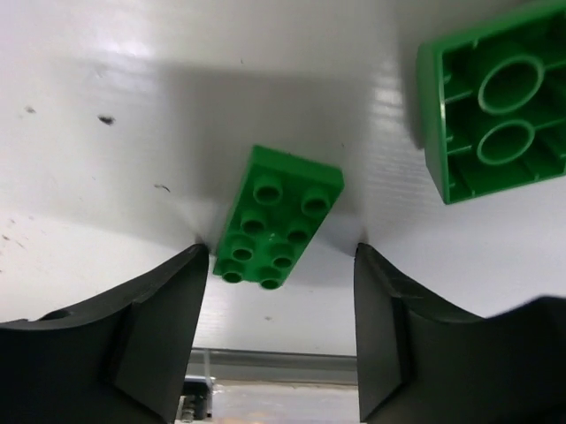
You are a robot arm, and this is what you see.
So which is further, the flat green lego at [279, 219] or the upturned green lego at [495, 106]? Answer: The more distant is the flat green lego.
what is distance of point [16, 236] to the camera
(in cm) Round it. Answer: It's roughly 14 cm from the lens.
which is deeper point [94, 369] or point [415, 68] Answer: Looks like point [415, 68].
What is the distance between the camera and point [134, 120], in cm? Round it. Answer: About 10 cm.
Depth of point [386, 239] from the viewer, in cm? Round it. Answer: 15 cm.
Depth reading at point [515, 111], in cm? Round it. Answer: Maybe 8 cm.
Estimate how far from the lens point [132, 110] is. (in cm) Round it. Answer: 10 cm from the camera.
